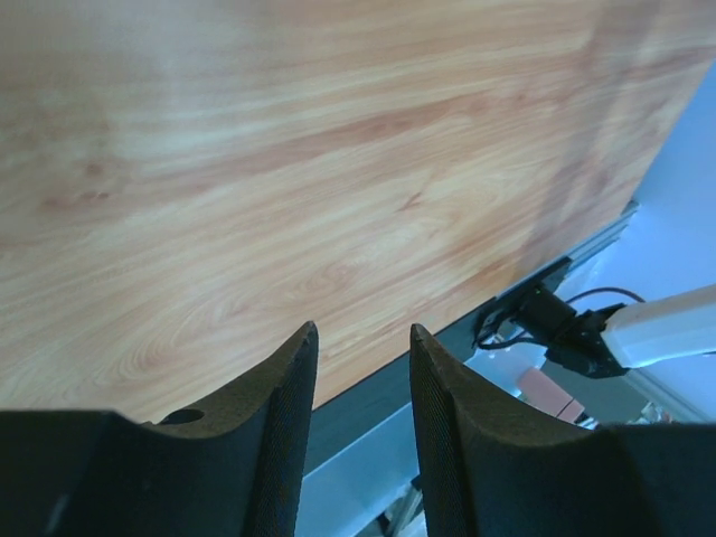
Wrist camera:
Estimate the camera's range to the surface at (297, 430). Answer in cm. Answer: 10
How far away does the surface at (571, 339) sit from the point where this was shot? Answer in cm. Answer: 53
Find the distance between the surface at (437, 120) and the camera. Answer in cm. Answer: 27
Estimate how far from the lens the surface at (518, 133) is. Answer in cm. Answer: 34
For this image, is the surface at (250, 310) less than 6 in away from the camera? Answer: no
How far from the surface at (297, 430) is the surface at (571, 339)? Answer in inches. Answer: 20
